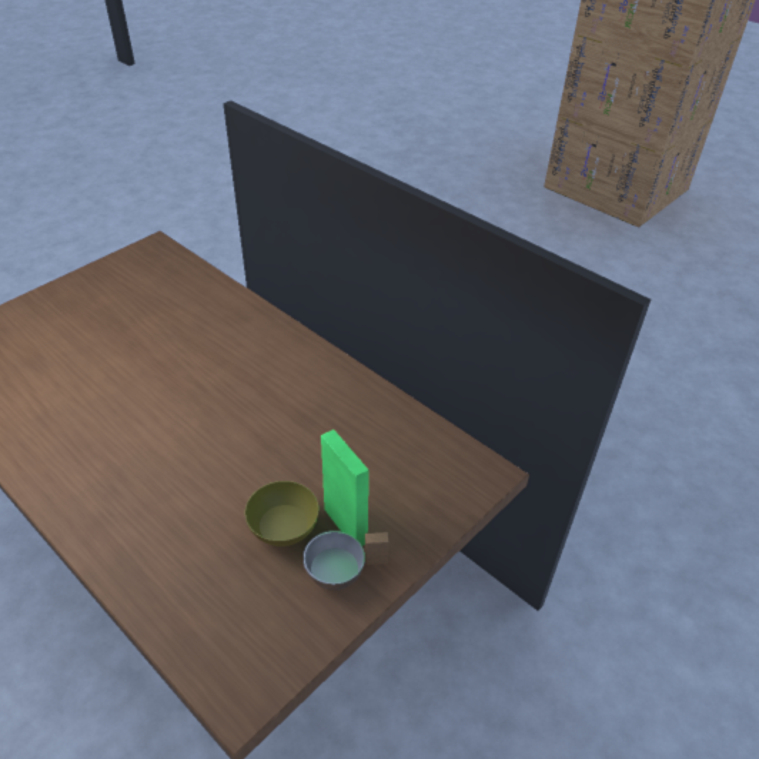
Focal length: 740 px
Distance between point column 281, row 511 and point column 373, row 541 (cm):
15
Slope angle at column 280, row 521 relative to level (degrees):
0
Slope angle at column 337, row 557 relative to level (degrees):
1
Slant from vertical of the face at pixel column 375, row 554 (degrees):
0
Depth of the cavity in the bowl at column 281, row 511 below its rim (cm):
3
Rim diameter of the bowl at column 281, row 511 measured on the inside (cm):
9
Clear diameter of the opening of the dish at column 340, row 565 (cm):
7
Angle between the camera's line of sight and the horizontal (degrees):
44
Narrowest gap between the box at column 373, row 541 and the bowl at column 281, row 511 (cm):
7
